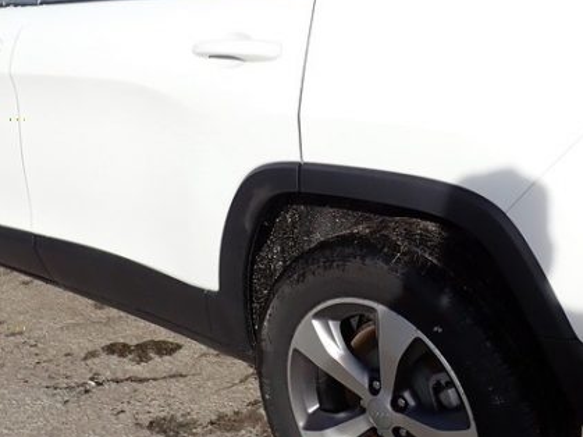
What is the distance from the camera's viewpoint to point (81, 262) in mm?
3469

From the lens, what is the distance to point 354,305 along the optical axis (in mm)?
2588

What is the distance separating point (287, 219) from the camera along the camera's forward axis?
2.86m

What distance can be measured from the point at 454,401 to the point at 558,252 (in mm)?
508

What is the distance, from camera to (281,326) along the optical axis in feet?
9.07

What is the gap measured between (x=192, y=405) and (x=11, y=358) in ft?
2.70

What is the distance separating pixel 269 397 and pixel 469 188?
856 millimetres

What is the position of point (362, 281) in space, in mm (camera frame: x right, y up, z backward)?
(155, -137, -2512)

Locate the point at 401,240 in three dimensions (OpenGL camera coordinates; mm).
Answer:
(240, -47, -2505)

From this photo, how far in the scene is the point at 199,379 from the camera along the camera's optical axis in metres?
3.83

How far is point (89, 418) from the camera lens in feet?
12.0

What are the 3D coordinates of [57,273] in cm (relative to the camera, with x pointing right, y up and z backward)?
(-71, -16, -363)

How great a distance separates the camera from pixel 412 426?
2571 millimetres

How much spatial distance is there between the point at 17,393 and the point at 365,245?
1.76 m

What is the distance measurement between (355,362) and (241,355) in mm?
484

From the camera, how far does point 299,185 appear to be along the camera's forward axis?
2.65 m

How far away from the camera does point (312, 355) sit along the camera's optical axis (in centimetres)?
272
